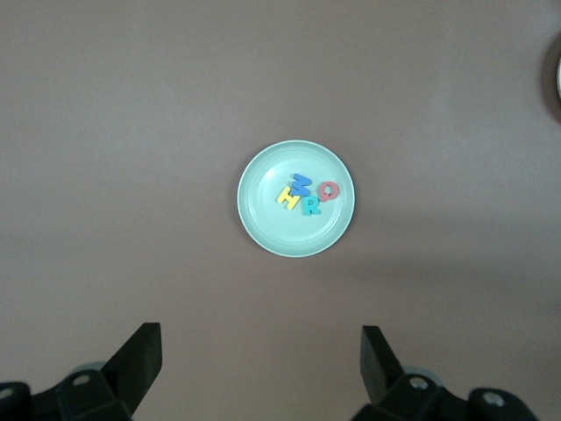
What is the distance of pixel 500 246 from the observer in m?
0.61

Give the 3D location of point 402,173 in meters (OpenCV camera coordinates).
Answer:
(0.211, -0.072, 0.599)

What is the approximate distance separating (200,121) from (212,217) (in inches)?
6.63

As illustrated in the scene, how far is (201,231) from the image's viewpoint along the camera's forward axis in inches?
24.11

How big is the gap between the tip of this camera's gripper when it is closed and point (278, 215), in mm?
444

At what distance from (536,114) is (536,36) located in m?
0.13

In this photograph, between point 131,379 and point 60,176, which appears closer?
point 131,379

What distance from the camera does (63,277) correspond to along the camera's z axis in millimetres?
623

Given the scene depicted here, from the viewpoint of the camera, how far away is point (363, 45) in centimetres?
57.4

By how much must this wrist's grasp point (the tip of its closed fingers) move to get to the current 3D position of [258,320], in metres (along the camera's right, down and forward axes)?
(-0.036, 0.135, 0.468)

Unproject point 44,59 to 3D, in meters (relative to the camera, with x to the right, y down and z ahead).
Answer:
(-0.410, -0.266, 0.578)

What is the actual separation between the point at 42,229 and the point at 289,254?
17.77 inches

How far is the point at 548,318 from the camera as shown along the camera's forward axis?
630mm

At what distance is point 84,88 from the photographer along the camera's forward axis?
1.915 ft

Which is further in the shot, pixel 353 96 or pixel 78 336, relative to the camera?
pixel 78 336

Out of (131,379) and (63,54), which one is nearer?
(131,379)

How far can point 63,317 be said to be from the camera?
63.2cm

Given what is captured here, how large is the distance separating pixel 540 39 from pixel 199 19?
578mm

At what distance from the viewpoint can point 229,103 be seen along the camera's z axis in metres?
0.59

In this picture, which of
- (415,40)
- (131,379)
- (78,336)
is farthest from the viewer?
(78,336)

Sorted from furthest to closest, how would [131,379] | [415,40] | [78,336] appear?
1. [78,336]
2. [415,40]
3. [131,379]

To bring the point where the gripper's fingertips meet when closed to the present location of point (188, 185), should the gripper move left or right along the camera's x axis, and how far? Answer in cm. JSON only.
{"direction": "left", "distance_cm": 15.7}

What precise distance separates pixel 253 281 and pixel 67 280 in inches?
13.63

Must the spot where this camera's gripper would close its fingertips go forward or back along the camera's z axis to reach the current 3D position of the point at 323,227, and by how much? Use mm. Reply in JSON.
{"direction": "forward", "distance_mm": 439}

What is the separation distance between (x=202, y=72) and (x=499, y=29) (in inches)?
20.07

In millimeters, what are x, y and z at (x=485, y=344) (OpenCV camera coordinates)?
(382, 245, 636)

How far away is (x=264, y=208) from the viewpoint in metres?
0.60
